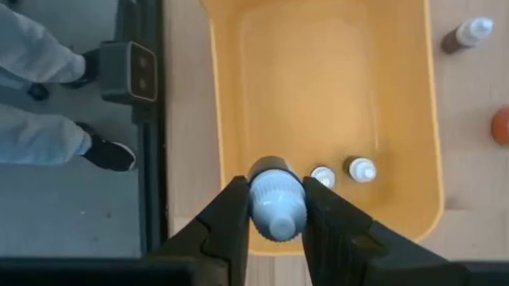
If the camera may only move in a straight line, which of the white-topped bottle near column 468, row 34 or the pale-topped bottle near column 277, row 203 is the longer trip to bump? the white-topped bottle
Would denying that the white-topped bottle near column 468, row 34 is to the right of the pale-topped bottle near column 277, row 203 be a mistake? yes
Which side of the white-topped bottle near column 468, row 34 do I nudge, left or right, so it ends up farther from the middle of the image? left
